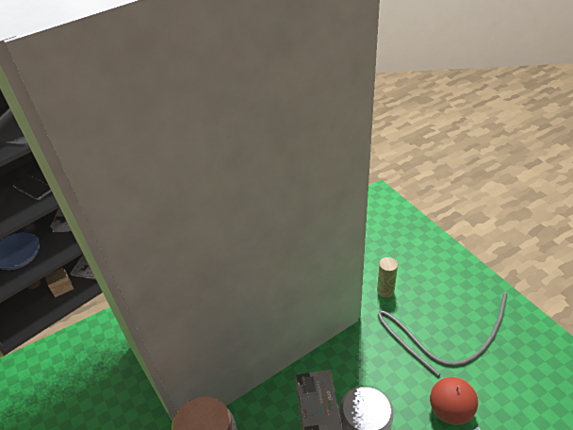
### Could you check which is nearer to the camera, the can at pixel 366,427 or the cylinder at pixel 386,276?
can

### Report the point-to-point distance between the cylinder at pixel 386,276 and the can at pixel 366,427. Use cm. No need to be exact. Just the number.
30

### Need to know if the spot at pixel 204,420 is further from the camera than the spot at pixel 98,138. Reply YES or NO.
YES

